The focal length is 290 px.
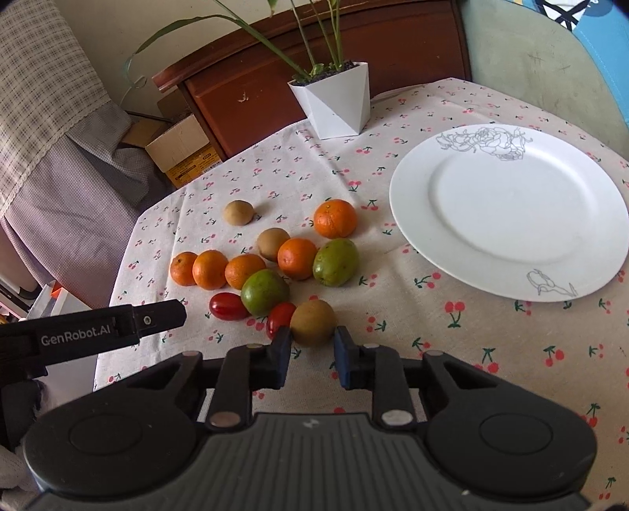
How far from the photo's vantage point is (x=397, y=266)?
188 mm

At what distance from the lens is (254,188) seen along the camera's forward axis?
32.7cm

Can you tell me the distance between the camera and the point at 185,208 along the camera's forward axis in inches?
14.00

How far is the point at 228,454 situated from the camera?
45 mm

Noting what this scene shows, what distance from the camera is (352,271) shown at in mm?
185

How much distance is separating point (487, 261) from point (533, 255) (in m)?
0.036

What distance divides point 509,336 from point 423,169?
15.3cm

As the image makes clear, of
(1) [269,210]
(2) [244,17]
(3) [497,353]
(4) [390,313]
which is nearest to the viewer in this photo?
(3) [497,353]

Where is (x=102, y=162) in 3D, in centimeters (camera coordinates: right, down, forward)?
(-37.4, -18.2, 40.5)

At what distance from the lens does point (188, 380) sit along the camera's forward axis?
0.073 m

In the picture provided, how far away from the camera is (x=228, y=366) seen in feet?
0.264

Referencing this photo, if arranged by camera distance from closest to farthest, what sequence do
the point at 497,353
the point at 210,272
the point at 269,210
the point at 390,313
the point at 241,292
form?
the point at 497,353 → the point at 390,313 → the point at 241,292 → the point at 210,272 → the point at 269,210

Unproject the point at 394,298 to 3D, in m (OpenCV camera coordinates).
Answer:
(0.051, 0.021, 0.173)

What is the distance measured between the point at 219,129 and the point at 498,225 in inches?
14.59

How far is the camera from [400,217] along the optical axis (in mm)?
193

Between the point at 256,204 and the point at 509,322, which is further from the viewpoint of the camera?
the point at 256,204

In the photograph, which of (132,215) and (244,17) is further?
(244,17)

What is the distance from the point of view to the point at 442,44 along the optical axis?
333mm

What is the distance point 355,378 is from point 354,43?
1.377ft

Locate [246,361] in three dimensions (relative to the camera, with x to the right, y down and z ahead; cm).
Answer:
(-2.0, 3.0, 8.5)

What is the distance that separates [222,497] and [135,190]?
58.2 centimetres

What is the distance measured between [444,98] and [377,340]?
0.350m

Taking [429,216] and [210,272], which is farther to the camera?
[210,272]
